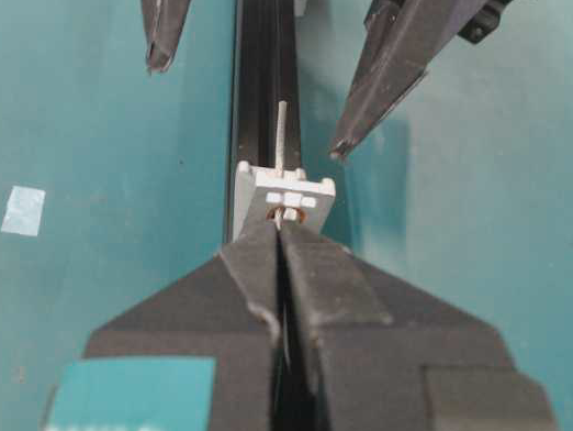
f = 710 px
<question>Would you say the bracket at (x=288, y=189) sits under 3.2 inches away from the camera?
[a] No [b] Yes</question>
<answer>[a] No</answer>
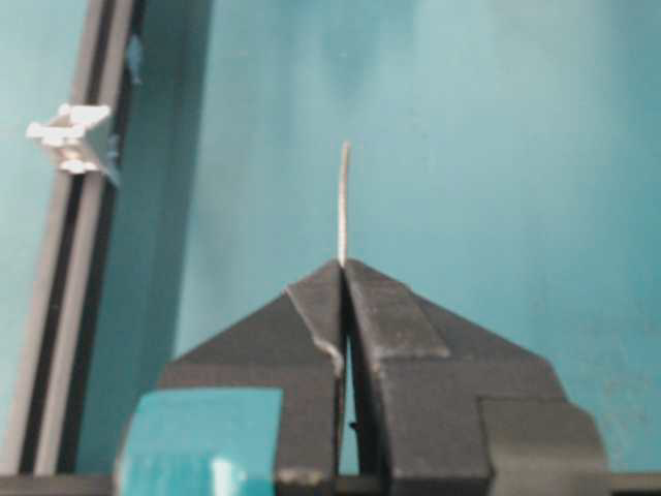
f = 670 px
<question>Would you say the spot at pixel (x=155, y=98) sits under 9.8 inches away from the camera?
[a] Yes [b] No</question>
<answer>[b] No</answer>
